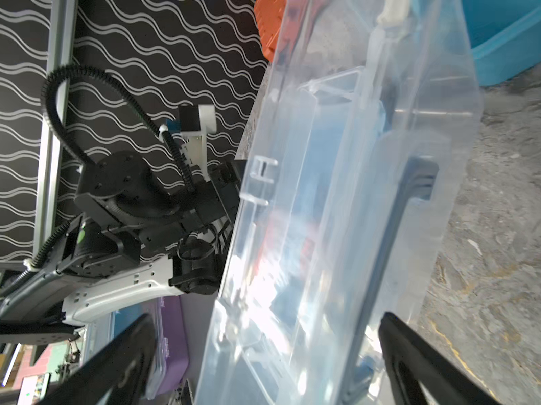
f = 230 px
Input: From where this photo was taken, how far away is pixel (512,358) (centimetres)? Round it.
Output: 18cm.
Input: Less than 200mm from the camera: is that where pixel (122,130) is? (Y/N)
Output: N.
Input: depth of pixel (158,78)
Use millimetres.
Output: 542mm.
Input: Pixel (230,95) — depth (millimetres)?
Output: 624mm.
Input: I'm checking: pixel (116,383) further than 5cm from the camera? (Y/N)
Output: Y.
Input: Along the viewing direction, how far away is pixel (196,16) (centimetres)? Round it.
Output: 52cm.
